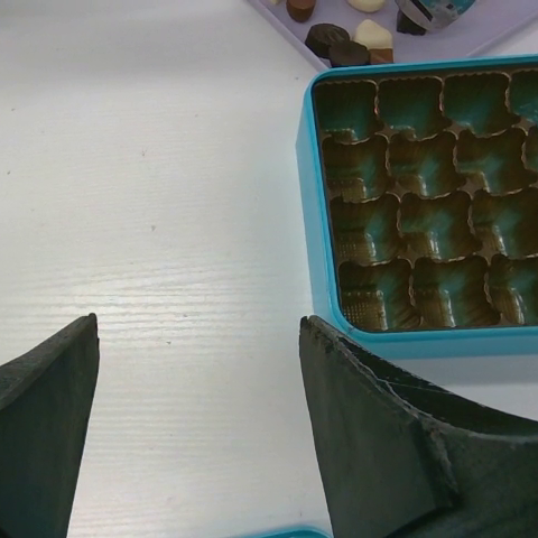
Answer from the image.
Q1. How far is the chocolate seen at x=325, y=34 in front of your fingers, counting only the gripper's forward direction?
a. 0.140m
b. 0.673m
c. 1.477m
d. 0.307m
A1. d

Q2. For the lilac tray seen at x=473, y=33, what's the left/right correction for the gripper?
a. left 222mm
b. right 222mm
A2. b

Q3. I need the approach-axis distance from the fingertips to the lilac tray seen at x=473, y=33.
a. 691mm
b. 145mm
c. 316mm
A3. c

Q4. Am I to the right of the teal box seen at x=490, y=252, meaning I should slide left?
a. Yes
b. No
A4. b

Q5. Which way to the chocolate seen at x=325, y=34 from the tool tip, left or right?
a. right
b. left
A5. a

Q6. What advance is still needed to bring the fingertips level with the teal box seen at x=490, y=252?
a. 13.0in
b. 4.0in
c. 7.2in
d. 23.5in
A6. b

